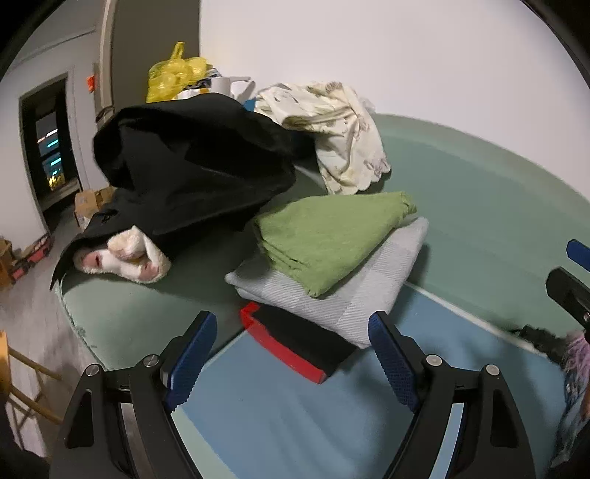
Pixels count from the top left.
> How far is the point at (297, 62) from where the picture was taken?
59.8 cm.
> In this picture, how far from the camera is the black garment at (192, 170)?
22.2 cm.
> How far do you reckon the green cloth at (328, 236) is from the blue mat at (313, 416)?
30.8 cm.
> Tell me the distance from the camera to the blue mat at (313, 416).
30.9 cm.
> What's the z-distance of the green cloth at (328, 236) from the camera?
32.7 cm.
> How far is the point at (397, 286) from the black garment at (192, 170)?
32.2 cm.
